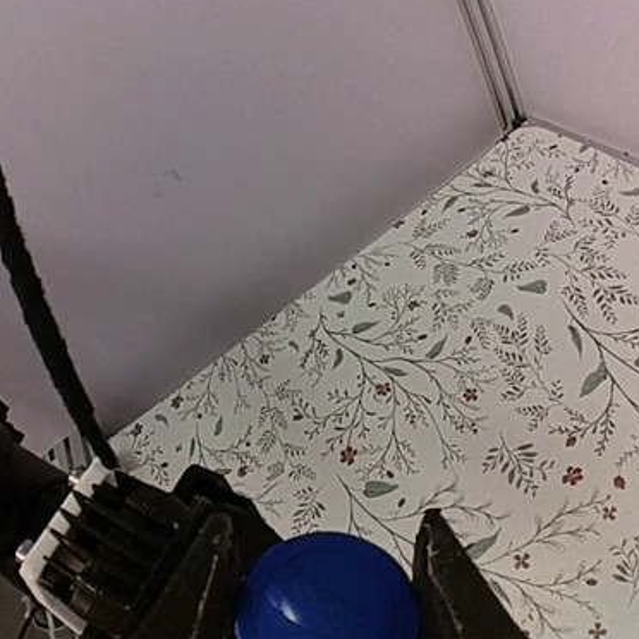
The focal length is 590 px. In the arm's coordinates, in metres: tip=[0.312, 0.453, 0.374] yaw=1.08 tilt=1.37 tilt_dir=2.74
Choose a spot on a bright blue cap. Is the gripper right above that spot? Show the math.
Bright blue cap: pixel (322, 593)
Spot straight below the gripper: (326, 539)
Gap right in the picture: about 0.003 m
Gap up in the picture: about -0.013 m
Picture right, in the arm's axes = (cos(yaw), sin(yaw)) = (cos(1.08), sin(1.08)) = (0.471, 0.882)
Picture up, in the arm's axes = (-sin(yaw), cos(yaw)) = (-0.882, 0.471)
Move = gap right * picture right + gap up * picture up = 0.003 * (0.471, 0.882) + (-0.013) * (-0.882, 0.471) = (0.013, -0.003) m
Target = tip + move = (0.312, 0.453) + (0.013, -0.003) = (0.325, 0.450) m
Distance to move = sqrt(0.013^2 + (-0.003)^2) = 0.013 m
Lined up (within 0.02 m)? 0.013 < 0.02, so yes
